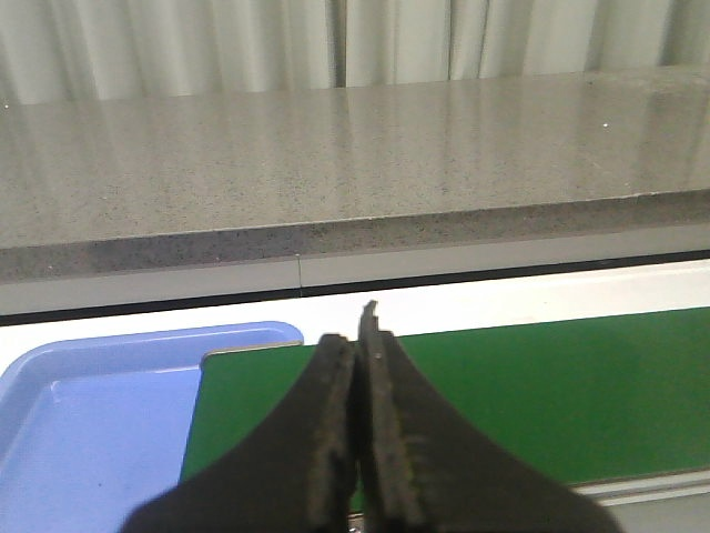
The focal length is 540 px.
Of the spot at x=36, y=238 and the spot at x=584, y=409, the one with the larger depth is the spot at x=36, y=238.
Out of the spot at x=324, y=178 and the spot at x=189, y=421, the one further from the camera is the spot at x=324, y=178.
The spot at x=271, y=183 has a depth from the camera of 684 millimeters.
Along the camera's viewing axis, the spot at x=101, y=442 is 444 millimeters out.
The spot at x=138, y=302 sits 611 millimeters from the camera.
